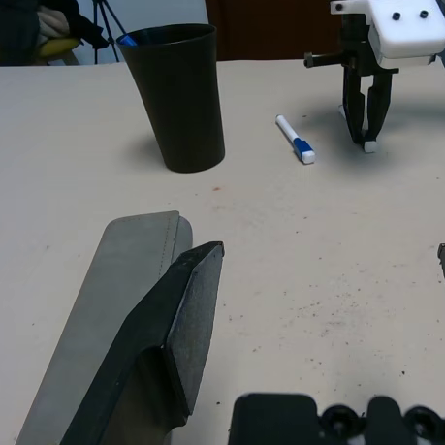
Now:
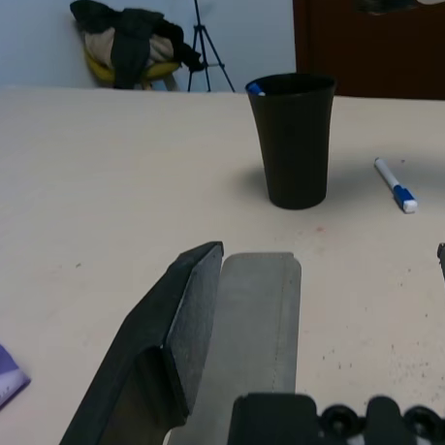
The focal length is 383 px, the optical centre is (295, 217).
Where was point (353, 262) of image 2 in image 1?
[250, 216]
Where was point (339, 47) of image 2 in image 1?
[253, 16]
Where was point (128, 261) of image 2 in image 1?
[0, 244]
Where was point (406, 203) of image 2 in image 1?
[304, 154]
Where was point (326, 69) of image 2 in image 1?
[242, 40]
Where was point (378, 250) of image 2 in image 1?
[276, 202]
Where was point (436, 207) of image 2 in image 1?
[335, 156]
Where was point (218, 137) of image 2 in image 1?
[113, 108]
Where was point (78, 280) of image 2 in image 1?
out of view
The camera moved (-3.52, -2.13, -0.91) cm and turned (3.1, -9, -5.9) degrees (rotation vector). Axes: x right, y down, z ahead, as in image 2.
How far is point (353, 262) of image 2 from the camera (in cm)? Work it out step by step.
Same point in image 1: (250, 216)
Lens distortion: small
With the camera's turn undone = (250, 216) rotated by (-3.1, 9, 5.9) degrees = (310, 235)
Parallax in x = 310 - 353 = -43 px
Pixels from centre = 310 - 295 = 15 px
Depth = (focal length * move right - pixels from centre * move ahead) / parallax = (383 * (-3.52) - 15 * (-0.91)) / (-43) = (-1348.16 - (-13.65)) / (-43) = -1334.51 / (-43) = 31.0 cm
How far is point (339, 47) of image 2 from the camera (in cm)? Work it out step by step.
Same point in image 1: (253, 16)
Lens distortion: small
With the camera's turn undone = (253, 16) rotated by (-3.1, 9, 5.9) degrees = (333, 42)
Parallax in x = 333 - 339 = -6 px, too small to triangulate
Depth: about 195.0 cm
